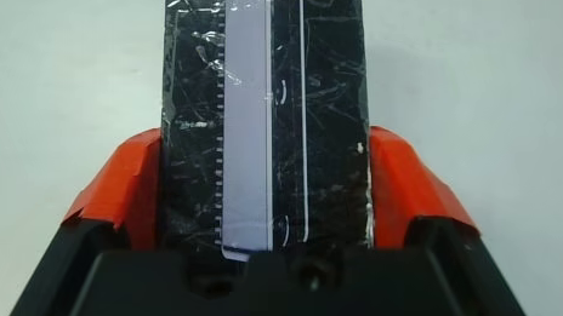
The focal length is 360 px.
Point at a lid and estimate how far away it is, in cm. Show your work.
Pixel: (263, 72)
Endpoints: (164, 82), (364, 82)
Span in pixels = 364 - 164 = 200 px
Real span ≈ 6.0 cm
Distance = focal length × real span / span in pixels = 360 × 6.0 / 200 = 10.8 cm
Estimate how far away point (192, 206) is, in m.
0.104
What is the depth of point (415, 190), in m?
0.088
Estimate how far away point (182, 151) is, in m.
0.107
